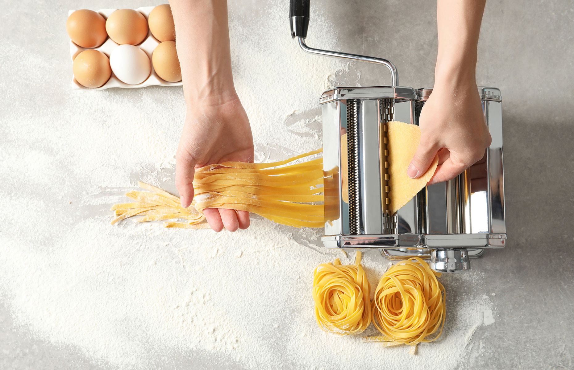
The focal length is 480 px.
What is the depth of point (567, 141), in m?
0.499
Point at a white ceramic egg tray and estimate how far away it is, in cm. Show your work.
Position in the image: (112, 45)
Endpoints: (70, 42), (180, 81)
Size in pixels = √((180 − 70)² + (81 − 42)²) = 117 px
Physical size ≈ 12.6 cm
Distance from the camera = focal length × physical size / size in pixels = 480 × 12.6 / 117 = 51.7 cm
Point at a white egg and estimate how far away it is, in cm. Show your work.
Position in the image: (130, 64)
Endpoints: (112, 50), (147, 77)
Size in pixels = √((147 − 112)² + (77 − 50)²) = 44 px
Physical size ≈ 4.6 cm
Distance from the camera = focal length × physical size / size in pixels = 480 × 4.6 / 44 = 50.2 cm
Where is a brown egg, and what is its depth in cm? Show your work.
Position in the image: (126, 26)
Endpoints: (106, 22), (147, 30)
Size in pixels = √((147 − 106)² + (30 − 22)²) = 42 px
Physical size ≈ 4.4 cm
Distance from the camera = focal length × physical size / size in pixels = 480 × 4.4 / 42 = 50.3 cm
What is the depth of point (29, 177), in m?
0.529
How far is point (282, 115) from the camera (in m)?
0.514
